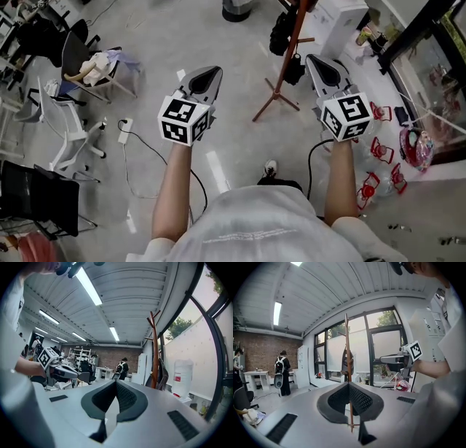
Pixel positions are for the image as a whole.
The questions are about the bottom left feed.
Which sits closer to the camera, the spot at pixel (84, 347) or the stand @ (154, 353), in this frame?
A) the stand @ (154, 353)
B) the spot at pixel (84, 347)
A
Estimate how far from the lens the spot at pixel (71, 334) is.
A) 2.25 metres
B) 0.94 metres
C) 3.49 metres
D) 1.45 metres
C
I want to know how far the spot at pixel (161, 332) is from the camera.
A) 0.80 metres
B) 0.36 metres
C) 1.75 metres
C
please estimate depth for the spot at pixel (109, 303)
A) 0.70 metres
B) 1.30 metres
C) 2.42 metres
B
